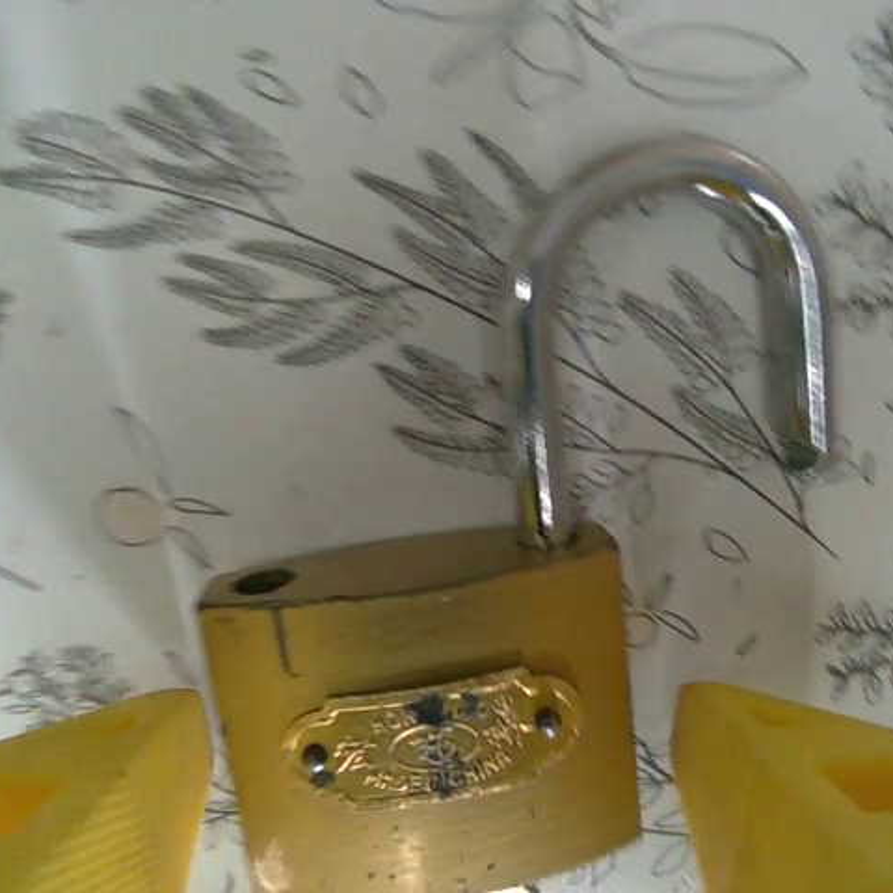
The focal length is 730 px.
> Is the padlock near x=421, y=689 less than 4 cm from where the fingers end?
yes
